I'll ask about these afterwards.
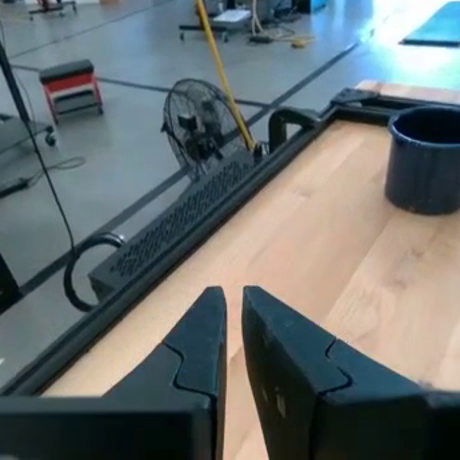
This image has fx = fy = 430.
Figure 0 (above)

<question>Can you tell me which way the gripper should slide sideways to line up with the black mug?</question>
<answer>right</answer>
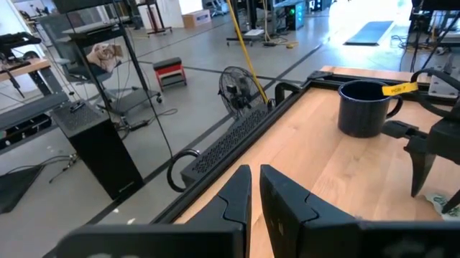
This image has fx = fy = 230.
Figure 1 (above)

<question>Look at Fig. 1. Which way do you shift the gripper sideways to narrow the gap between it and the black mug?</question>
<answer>right</answer>
